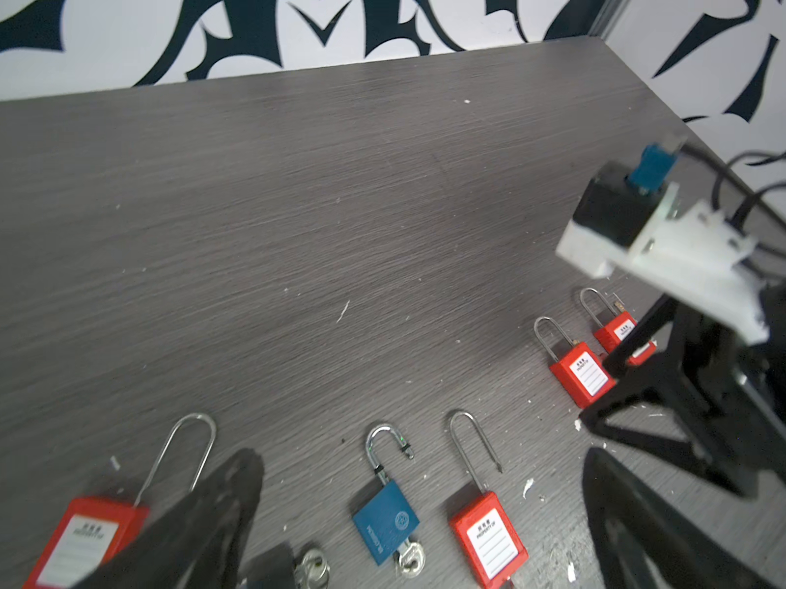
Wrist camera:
Question: Tell me how to nudge the arm so it's aiming right at the red padlock at (481, 526). Roughly is fine.
Answer: 5 centimeters to the right, 17 centimeters down

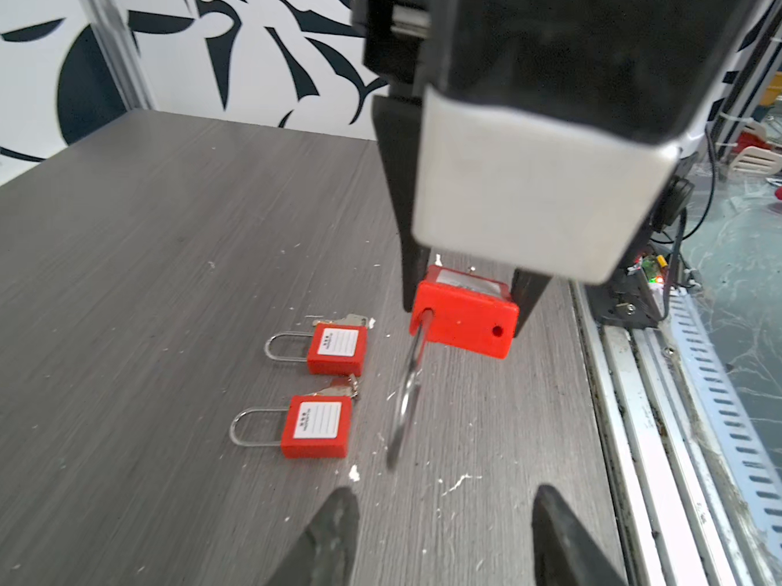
Question: Tell me how to nudge the arm so it's aiming right at the red padlock at (470, 302). Roughly is fine.
Answer: 1 centimeter to the right, 2 centimeters up

